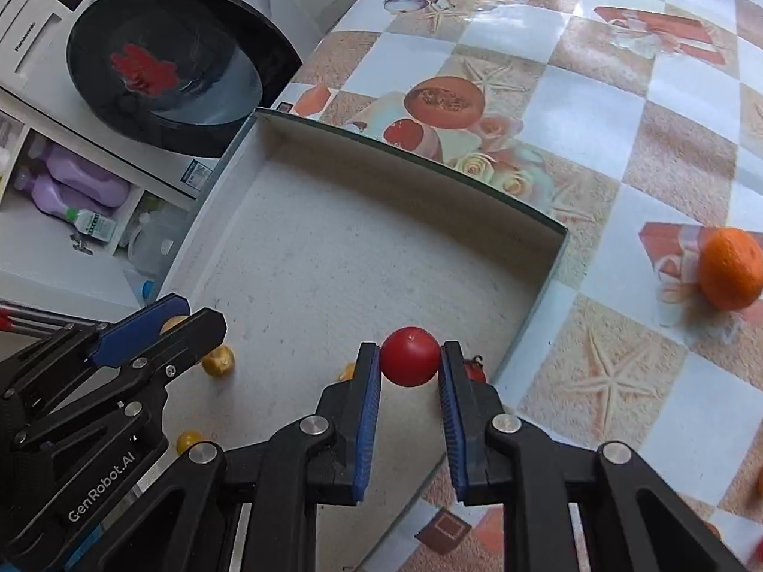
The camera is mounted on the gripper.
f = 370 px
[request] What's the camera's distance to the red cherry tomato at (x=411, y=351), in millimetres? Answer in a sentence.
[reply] The depth is 112 mm.
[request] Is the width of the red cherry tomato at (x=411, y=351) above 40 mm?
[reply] no
